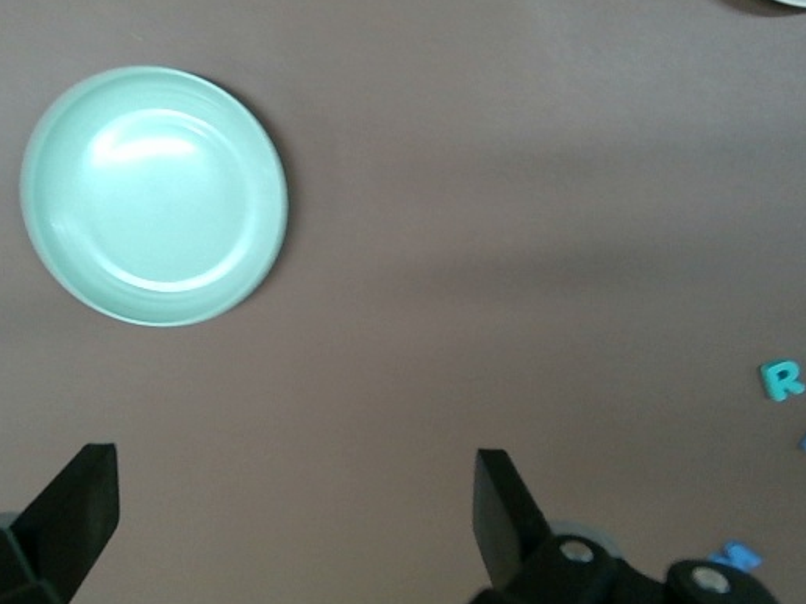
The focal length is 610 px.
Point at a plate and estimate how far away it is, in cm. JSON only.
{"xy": [155, 181], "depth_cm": 48.2}
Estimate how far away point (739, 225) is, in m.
0.50
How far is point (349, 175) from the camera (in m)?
0.48
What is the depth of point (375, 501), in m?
0.54
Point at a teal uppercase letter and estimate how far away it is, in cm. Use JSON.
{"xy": [780, 375], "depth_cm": 51.9}
